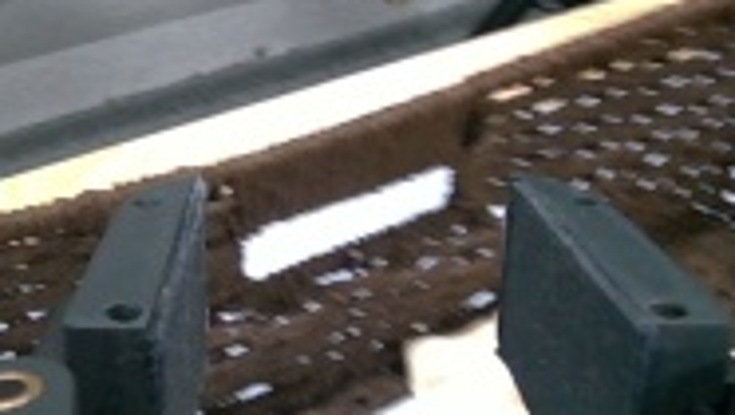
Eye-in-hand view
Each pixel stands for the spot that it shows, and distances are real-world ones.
A straight line from the spot at 665,128 to the spot at 329,239 would be 14 cm long.
The distance between the lens and the spot at 329,239 is 27 cm.
Seen from the camera, the spot at 618,100 lies at a depth of 31 cm.
Taking depth into account, the spot at 673,175 and the spot at 444,282 are 11 cm apart.
Of the spot at 673,175 and the spot at 49,69, the camera is farther from the spot at 49,69.
A straight line from the spot at 49,69 to the spot at 618,100 would be 140 cm long.
